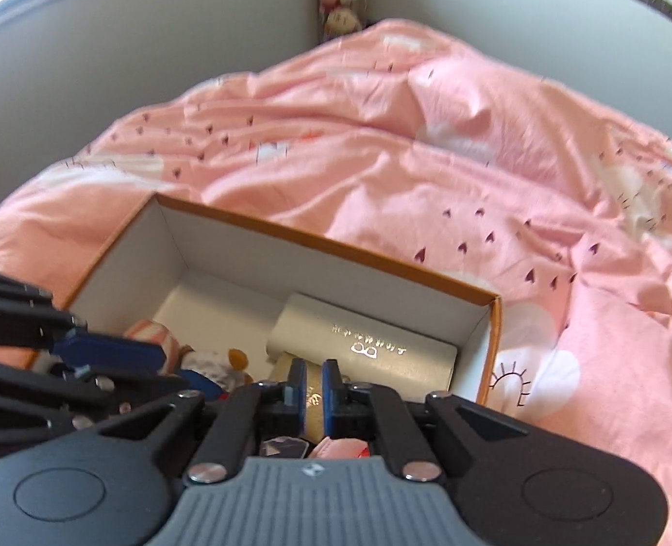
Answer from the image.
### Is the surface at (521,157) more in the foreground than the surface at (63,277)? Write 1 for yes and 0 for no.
0

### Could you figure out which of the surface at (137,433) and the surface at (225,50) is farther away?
The surface at (225,50).

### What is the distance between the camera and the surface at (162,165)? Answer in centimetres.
Around 44.9 cm.

